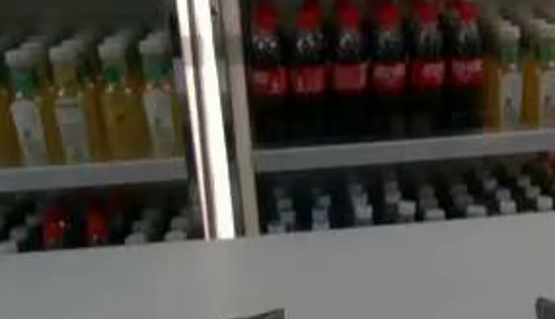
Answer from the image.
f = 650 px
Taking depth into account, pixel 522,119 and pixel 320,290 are 775 millimeters apart.
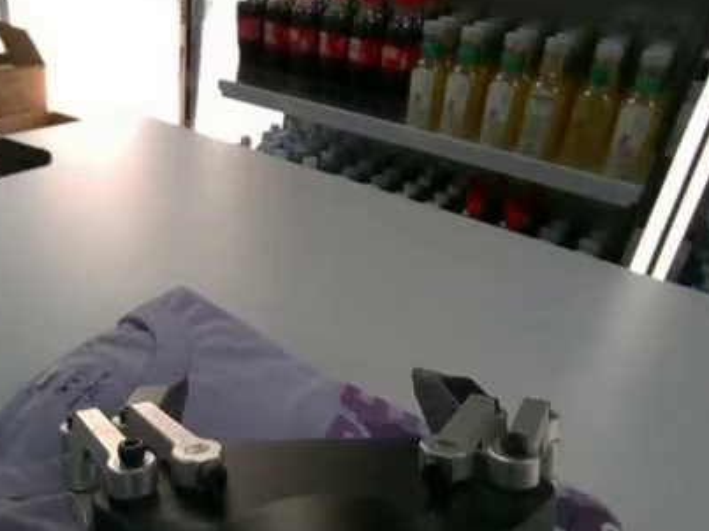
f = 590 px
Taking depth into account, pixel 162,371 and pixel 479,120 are 938 millimeters apart.
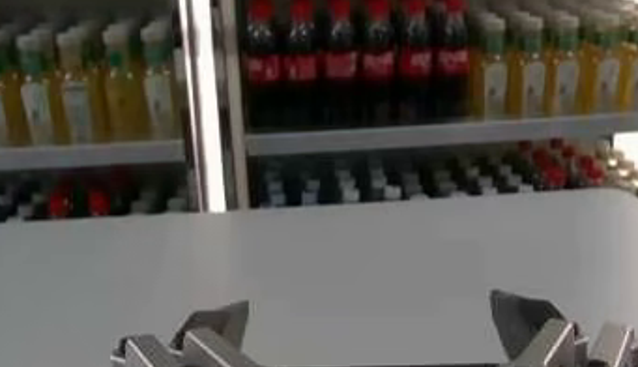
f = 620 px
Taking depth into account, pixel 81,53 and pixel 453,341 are 935 millimeters apart.
